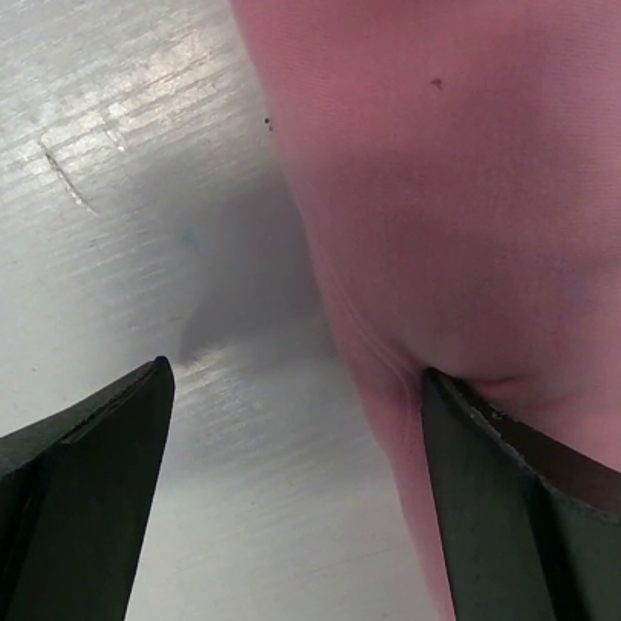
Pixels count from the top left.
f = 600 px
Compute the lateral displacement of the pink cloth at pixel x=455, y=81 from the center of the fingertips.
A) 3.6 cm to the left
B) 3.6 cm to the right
B
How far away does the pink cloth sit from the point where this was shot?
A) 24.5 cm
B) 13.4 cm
B
